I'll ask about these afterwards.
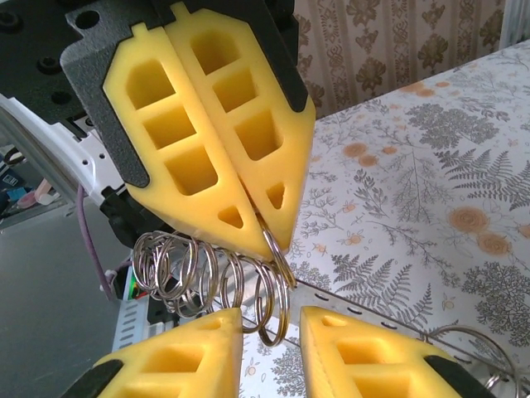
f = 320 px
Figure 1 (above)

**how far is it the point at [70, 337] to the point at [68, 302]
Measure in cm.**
About 6.7 cm

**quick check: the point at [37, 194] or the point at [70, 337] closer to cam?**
The point at [70, 337]

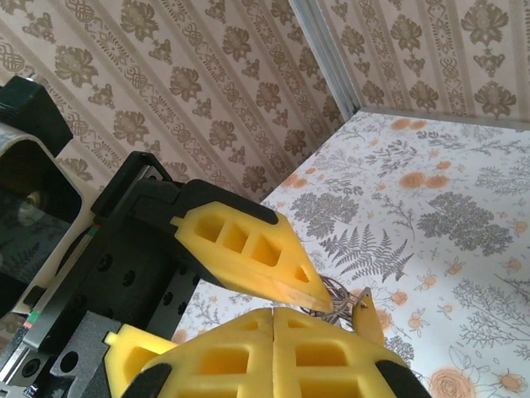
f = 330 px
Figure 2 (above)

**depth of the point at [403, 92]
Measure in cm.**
About 71.8 cm

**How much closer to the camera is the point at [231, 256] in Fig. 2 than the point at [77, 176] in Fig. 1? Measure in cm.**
23.7 cm

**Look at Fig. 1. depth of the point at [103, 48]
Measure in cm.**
About 7.7 cm

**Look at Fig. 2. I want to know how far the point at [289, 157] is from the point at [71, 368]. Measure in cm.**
About 77.0 cm

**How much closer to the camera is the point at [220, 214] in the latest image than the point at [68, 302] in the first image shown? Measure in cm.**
34.9 cm

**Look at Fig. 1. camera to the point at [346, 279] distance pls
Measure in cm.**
About 36.5 cm

